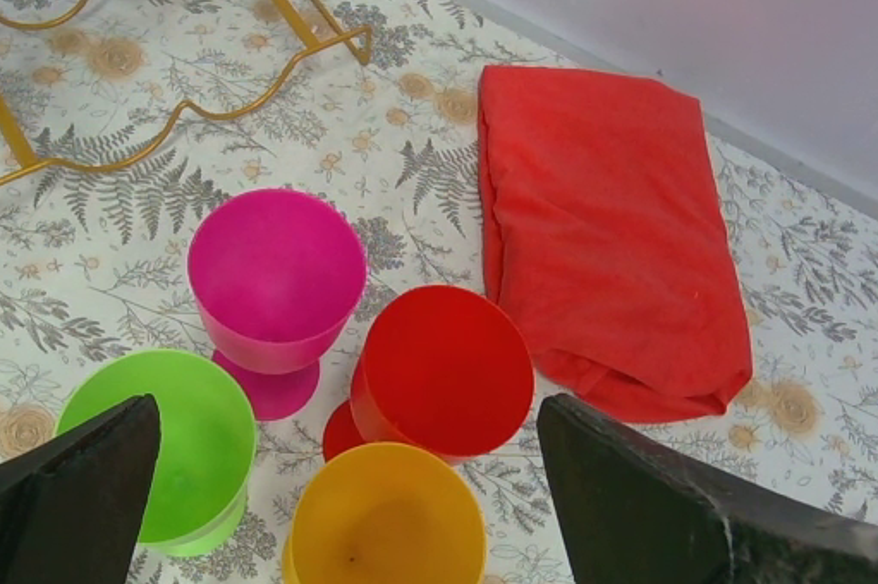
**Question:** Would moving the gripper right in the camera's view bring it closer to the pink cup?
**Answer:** no

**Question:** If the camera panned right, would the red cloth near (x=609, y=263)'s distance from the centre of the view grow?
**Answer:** no

